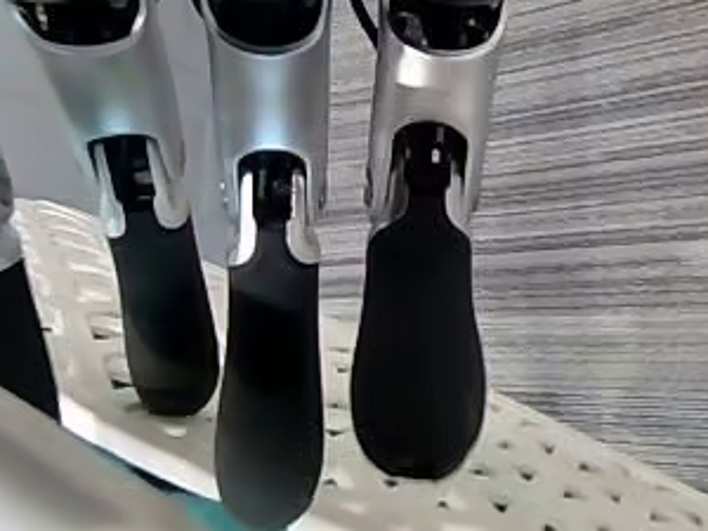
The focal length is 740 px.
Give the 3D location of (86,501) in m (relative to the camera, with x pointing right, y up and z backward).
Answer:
(-0.035, -0.031, -0.108)

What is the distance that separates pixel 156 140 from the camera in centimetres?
12.1

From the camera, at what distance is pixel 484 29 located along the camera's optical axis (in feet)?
0.303

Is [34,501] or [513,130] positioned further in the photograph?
[513,130]

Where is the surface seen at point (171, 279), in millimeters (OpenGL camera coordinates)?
(-32, -2, -139)

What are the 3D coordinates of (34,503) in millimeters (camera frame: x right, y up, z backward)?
(-41, -30, -107)

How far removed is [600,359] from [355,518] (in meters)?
0.697

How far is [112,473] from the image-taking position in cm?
11.4

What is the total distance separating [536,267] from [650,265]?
147 millimetres

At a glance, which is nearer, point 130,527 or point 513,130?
point 130,527

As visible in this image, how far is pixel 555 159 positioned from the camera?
0.807m

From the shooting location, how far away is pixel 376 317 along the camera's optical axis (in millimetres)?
102

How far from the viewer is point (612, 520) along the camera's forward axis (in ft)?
0.500

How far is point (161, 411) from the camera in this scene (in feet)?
0.479

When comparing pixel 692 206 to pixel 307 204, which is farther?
pixel 692 206

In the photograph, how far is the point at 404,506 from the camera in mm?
133

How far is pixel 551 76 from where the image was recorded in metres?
0.806

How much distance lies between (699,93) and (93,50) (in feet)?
2.262

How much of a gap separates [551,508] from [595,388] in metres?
0.673

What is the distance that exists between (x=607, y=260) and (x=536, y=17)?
11.51 inches

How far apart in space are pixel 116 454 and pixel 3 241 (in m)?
0.042
